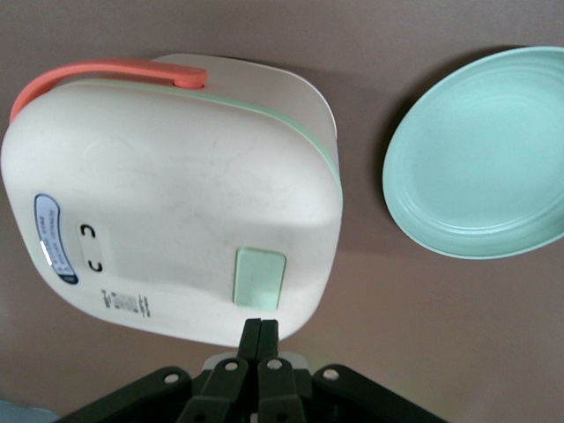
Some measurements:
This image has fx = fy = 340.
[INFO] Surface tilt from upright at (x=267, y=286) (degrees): 86
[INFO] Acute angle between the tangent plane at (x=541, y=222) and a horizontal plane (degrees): 29
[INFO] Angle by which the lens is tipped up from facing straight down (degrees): 33
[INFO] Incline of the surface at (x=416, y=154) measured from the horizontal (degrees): 14
